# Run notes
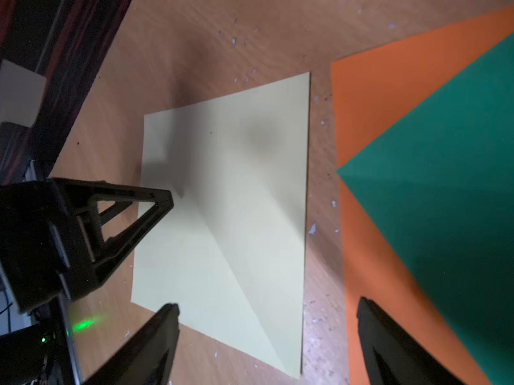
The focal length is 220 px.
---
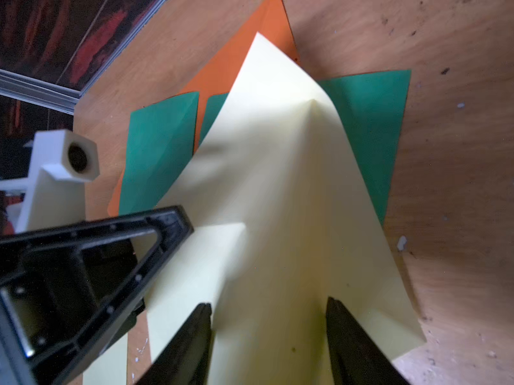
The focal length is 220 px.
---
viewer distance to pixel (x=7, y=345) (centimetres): 8
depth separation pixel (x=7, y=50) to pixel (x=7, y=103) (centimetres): 10
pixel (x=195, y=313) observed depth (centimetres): 9
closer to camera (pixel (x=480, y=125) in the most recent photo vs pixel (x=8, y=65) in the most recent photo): pixel (x=480, y=125) in the most recent photo
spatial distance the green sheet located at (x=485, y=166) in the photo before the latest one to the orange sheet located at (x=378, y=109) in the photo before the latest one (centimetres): 6
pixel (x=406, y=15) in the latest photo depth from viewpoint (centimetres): 13
